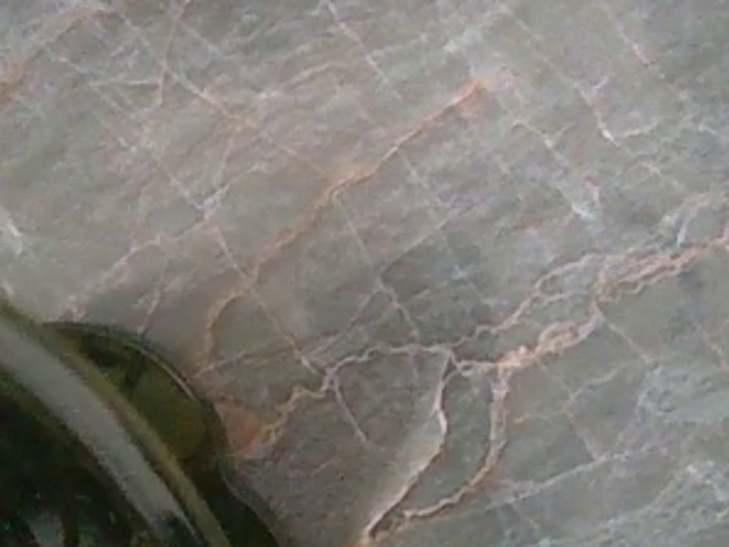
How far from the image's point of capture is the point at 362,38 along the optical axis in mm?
156

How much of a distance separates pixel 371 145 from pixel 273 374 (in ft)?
0.130

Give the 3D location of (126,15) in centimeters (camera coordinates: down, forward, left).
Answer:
(-4.3, 15.7, 4.0)

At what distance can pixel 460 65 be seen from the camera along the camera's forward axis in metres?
0.155

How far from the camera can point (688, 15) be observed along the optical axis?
0.154m

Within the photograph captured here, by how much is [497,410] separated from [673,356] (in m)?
0.027

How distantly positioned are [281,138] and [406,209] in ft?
0.076

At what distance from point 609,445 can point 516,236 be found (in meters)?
0.035

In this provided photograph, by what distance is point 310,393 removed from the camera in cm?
15.3

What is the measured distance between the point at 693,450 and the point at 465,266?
0.142 ft

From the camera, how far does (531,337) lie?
6.00 inches

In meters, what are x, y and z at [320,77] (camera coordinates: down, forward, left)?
(-0.032, 0.155, 0.007)

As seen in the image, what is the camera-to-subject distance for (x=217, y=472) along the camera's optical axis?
153mm

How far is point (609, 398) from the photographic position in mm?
152

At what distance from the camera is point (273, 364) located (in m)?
0.153

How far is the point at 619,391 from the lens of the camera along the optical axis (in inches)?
5.97

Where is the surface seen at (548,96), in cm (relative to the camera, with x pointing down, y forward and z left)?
(-2.7, 15.4, -2.8)

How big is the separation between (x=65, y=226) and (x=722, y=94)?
0.345 feet
